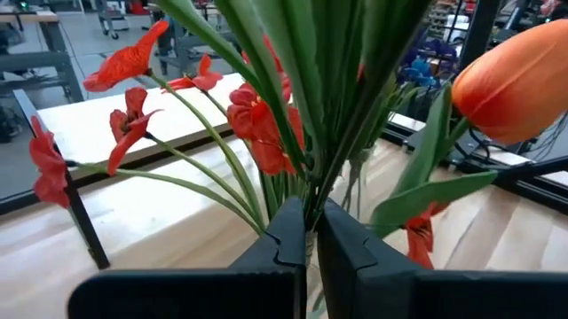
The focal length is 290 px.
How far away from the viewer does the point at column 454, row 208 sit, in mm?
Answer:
The camera is 512 mm from the point at column 454, row 208.
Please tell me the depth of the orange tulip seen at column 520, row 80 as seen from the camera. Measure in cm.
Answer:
The depth is 10 cm.
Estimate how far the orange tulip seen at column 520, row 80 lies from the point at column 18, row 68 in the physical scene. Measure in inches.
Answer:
Around 141 in.
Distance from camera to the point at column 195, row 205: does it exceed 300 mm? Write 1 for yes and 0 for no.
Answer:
1
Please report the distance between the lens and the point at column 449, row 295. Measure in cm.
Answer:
About 4 cm.
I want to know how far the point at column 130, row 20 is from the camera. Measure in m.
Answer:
3.86 m, roughly.
